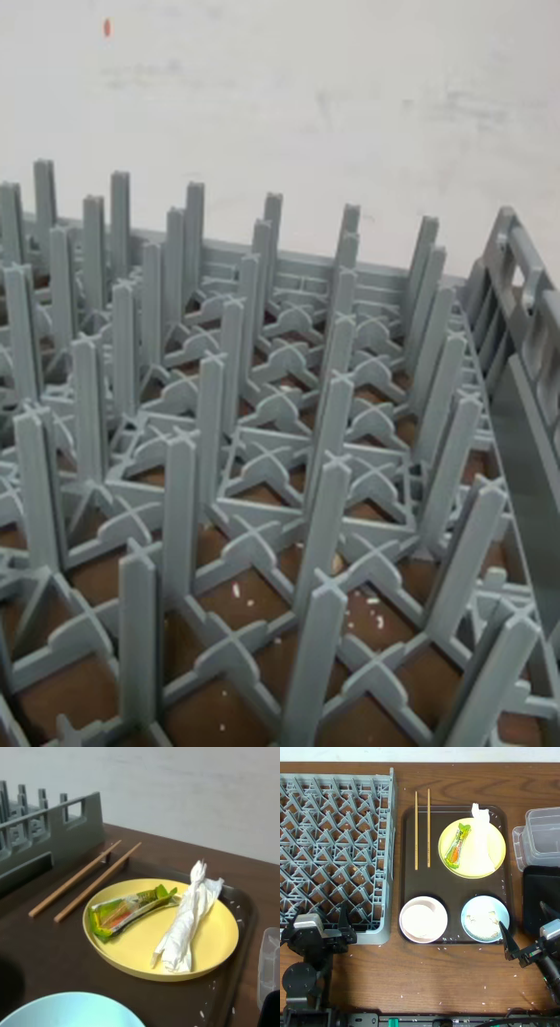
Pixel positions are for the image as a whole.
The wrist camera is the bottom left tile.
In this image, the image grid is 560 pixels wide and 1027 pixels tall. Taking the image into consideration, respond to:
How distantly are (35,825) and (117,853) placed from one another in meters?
0.164

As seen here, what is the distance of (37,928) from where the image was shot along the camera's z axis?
376 mm

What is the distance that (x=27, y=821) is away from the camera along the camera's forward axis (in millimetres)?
436

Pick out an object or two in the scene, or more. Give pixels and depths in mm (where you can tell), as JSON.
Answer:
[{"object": "plate", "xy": [161, 929]}, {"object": "blue bowl", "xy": [76, 1025], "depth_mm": 242}]

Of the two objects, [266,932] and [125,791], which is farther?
[125,791]

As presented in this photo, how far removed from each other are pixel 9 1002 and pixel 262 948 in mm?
277

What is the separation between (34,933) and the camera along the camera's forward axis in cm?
36.7

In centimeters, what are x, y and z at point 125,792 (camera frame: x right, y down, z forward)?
(-3.1, -20.1, 65.7)

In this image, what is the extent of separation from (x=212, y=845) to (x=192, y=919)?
0.997 feet

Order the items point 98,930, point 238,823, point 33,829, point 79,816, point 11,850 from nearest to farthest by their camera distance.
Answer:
point 98,930, point 11,850, point 33,829, point 79,816, point 238,823

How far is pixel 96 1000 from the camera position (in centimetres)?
23.9

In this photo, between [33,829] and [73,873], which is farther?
[73,873]

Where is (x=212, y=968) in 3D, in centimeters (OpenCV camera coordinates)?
(7.2, 8.1, 31.3)

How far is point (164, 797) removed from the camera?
62.2 centimetres

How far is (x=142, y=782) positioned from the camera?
630 millimetres

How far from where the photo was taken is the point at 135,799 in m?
0.652

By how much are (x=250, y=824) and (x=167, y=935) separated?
334 millimetres

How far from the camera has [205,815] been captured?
60.1cm
